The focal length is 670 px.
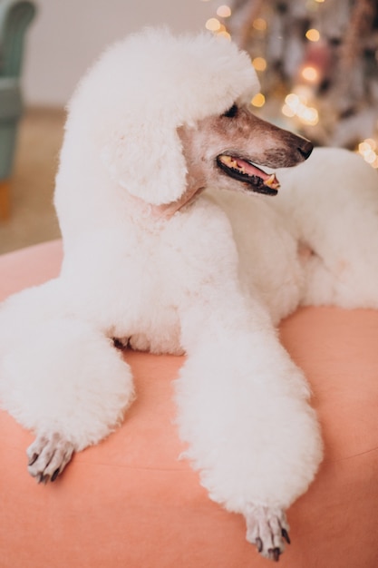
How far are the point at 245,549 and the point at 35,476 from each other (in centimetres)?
30

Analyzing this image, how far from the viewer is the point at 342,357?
3.86 feet

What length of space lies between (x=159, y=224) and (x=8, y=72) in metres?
2.00

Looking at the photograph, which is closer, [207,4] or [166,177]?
[166,177]

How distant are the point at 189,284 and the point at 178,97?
11.5 inches

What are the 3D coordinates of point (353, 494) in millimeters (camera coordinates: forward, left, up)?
(956, -237, -302)

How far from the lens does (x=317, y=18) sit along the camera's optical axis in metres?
2.49

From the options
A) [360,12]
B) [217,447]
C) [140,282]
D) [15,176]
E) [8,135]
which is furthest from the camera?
[15,176]

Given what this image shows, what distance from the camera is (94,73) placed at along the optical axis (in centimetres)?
107

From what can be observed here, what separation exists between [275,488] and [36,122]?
13.9 ft

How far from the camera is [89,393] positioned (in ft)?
3.11

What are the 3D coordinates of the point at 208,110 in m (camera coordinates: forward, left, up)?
(1.01, -0.03, 0.26)

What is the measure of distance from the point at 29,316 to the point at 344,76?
1.78 m

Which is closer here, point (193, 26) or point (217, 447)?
point (217, 447)

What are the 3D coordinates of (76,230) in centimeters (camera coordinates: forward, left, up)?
(110, 18, 9)

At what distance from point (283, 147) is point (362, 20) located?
1.44m

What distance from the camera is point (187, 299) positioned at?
3.56 ft

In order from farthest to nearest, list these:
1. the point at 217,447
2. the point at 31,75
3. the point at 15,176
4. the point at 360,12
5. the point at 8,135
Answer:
the point at 31,75 > the point at 15,176 > the point at 8,135 > the point at 360,12 > the point at 217,447

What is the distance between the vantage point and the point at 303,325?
1323mm

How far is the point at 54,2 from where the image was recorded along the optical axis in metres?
4.39

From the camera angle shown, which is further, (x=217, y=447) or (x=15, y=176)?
(x=15, y=176)

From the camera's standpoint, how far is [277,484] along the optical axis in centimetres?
84

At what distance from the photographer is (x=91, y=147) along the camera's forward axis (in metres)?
1.03
